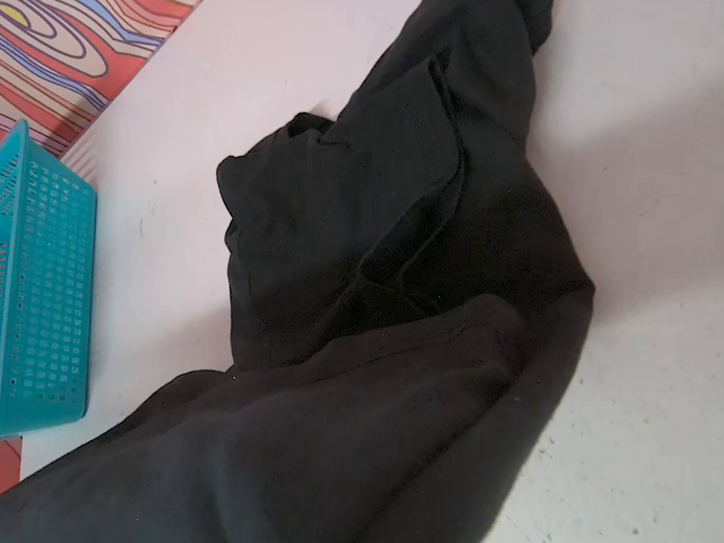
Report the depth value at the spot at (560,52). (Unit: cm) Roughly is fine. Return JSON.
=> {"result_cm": 30}
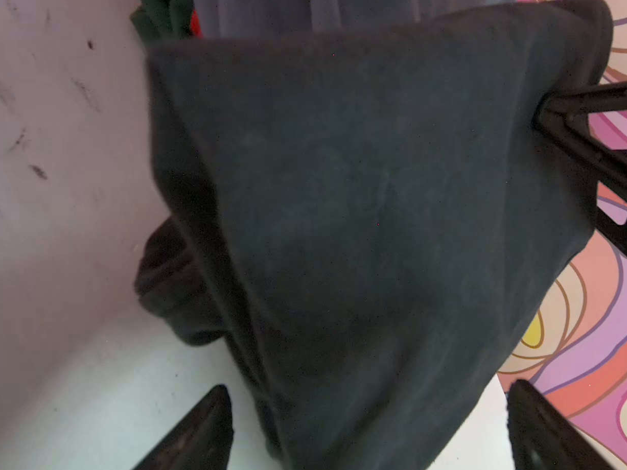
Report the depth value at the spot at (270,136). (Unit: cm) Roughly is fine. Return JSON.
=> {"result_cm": 7}
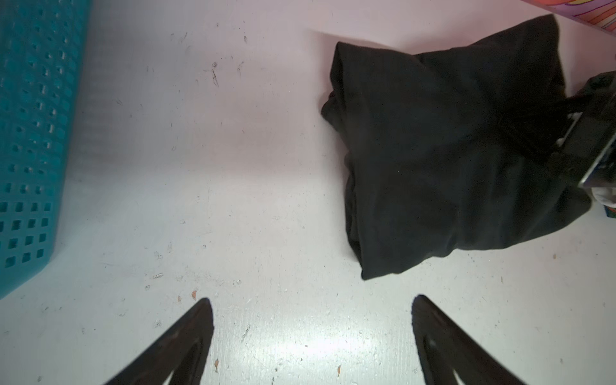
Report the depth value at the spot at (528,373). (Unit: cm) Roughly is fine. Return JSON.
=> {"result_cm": 29}
